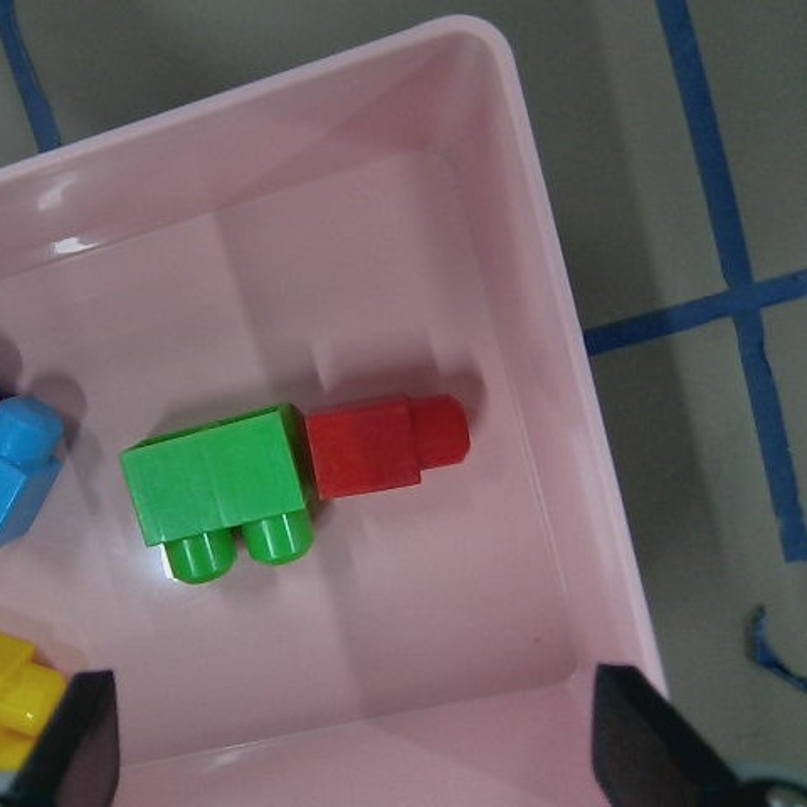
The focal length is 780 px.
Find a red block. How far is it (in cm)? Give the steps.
Position in the image: (369, 446)
Edges: (312, 456), (467, 430)
Apparent span = √((467 − 312)² + (456 − 430)²) = 157 px
Actual span ≈ 5.8 cm
Depth = focal length × actual span / apparent span = 780 × 5.8 / 157 = 28.8 cm
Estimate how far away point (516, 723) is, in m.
0.299
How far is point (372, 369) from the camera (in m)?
0.312
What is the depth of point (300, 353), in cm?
31.5
